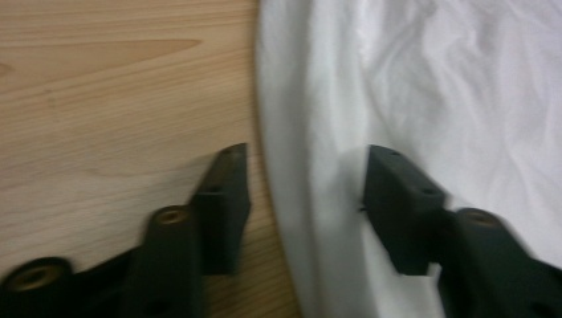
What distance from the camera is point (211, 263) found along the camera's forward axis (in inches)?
2.93

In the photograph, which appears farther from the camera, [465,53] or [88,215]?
[465,53]

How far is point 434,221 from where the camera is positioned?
0.228ft

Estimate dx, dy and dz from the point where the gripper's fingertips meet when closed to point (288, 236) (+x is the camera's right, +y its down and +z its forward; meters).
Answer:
(-0.007, 0.021, -0.006)

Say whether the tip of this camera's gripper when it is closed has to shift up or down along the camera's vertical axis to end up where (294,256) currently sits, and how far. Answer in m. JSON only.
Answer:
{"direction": "down", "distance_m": 0.028}

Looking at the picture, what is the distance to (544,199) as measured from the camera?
0.139 meters

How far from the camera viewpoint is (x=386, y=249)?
83mm

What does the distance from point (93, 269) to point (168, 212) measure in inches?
0.76

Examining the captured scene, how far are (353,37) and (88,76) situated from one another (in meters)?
0.127

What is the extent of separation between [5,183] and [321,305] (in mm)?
107

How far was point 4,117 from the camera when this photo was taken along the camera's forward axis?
10.0 cm

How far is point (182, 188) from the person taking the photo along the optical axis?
10.5 centimetres

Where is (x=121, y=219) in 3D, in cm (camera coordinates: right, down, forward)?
(-5.3, 2.0, 9.5)

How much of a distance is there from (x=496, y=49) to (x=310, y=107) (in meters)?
0.147

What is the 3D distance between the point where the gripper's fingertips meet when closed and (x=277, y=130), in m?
0.026

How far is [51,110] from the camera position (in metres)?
0.105

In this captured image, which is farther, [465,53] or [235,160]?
[465,53]

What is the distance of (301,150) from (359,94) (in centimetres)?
4.1

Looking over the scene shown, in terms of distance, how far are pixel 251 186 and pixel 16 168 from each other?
0.078m

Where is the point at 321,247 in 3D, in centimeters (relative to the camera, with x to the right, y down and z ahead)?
(1.2, 2.7, 8.9)

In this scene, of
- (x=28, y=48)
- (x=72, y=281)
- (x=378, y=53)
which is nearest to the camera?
(x=72, y=281)

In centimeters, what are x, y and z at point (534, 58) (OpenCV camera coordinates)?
(17.1, -6.8, 19.2)

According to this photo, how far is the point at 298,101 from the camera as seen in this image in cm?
13.2

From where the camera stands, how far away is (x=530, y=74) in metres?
0.183

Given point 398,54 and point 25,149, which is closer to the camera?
point 25,149

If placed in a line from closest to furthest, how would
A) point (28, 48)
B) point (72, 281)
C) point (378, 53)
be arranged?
point (72, 281), point (28, 48), point (378, 53)

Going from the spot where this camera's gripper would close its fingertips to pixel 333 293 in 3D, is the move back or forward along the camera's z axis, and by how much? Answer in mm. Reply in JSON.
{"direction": "back", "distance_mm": 30}
